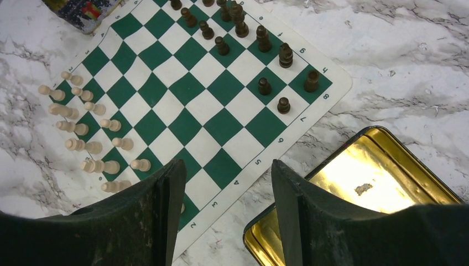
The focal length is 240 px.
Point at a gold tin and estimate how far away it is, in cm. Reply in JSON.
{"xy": [373, 174], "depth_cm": 25.5}
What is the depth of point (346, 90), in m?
0.278
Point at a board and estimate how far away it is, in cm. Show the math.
Position in the image: (186, 102)
Edges: (95, 182), (269, 13)
Apparent span = √((269 − 95)² + (182 − 13)²) = 243 px
True span ≈ 32.9 cm
Depth = focal length × true span ÷ apparent span = 240 × 32.9 ÷ 243 = 32.5 cm
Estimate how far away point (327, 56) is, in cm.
29.1
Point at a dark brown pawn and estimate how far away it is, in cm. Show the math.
Position in the image: (207, 31)
Edges: (203, 20), (210, 39)
Apparent span = √((210 − 203)² + (39 − 20)²) = 20 px
True span ≈ 2.6 cm
Depth = focal length × true span ÷ apparent span = 240 × 2.6 ÷ 20 = 31.2 cm
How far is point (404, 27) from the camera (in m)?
0.278
